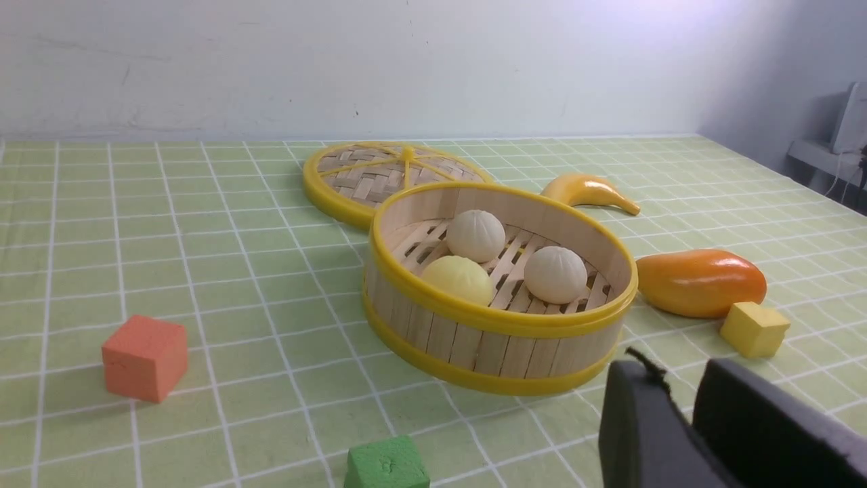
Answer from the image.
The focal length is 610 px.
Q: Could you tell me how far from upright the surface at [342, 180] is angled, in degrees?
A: 77
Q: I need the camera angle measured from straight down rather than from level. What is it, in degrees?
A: 62
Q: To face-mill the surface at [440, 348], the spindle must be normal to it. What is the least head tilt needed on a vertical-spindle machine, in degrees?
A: 89
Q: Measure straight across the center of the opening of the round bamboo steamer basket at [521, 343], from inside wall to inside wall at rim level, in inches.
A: 8.3
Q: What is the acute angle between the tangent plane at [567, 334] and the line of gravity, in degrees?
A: 2
